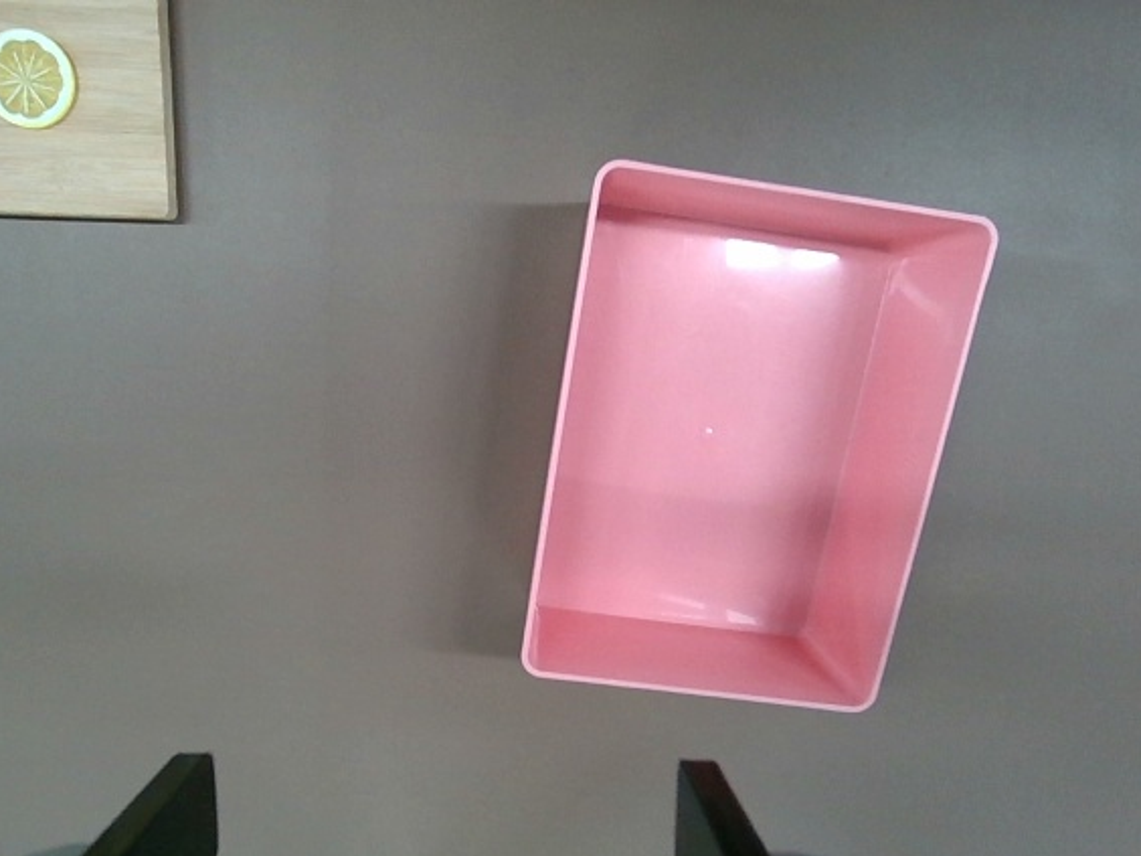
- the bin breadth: 9.9 inches
